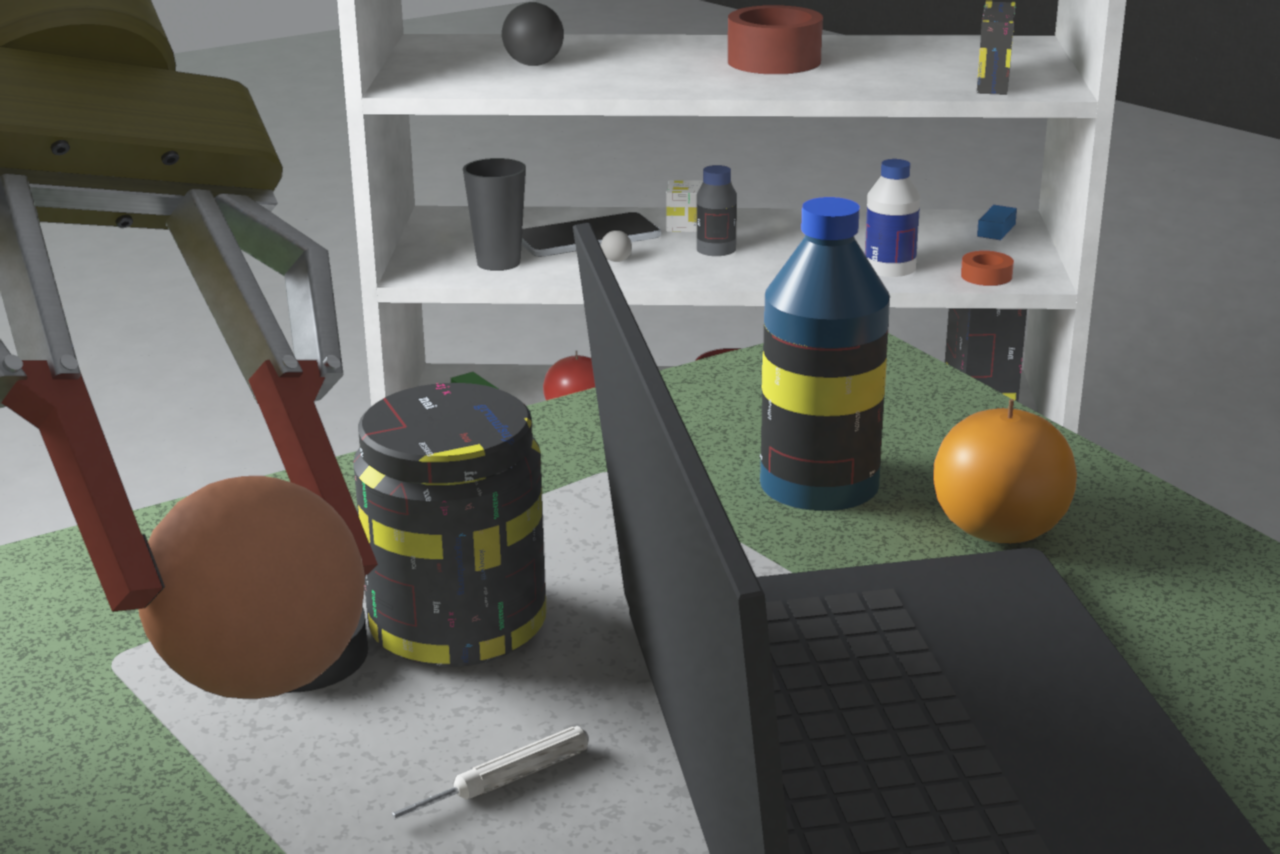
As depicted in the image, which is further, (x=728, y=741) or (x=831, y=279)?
(x=831, y=279)

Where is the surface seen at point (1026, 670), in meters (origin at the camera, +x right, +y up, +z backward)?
(0.177, -0.112, -0.823)

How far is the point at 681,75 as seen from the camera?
6.077 ft

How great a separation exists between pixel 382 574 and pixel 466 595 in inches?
1.63

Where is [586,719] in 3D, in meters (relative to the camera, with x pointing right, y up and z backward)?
(-0.024, -0.132, -0.812)

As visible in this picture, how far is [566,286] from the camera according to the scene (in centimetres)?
187.7

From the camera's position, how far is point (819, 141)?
4361mm

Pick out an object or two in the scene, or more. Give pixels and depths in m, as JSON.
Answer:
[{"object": "jar", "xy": [452, 523], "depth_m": 0.810}, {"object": "bottle", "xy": [824, 367], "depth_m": 0.946}]

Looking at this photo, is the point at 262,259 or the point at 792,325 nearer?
the point at 262,259

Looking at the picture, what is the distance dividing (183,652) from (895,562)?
53.1cm

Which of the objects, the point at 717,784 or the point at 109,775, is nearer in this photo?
the point at 717,784

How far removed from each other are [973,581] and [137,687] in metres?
0.41

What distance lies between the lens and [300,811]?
0.76 m

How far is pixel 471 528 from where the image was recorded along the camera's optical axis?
813 millimetres

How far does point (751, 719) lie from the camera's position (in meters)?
0.54

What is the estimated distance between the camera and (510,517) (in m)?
0.82

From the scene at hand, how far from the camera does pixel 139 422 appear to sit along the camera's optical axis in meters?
3.01

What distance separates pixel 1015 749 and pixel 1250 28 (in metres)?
3.93
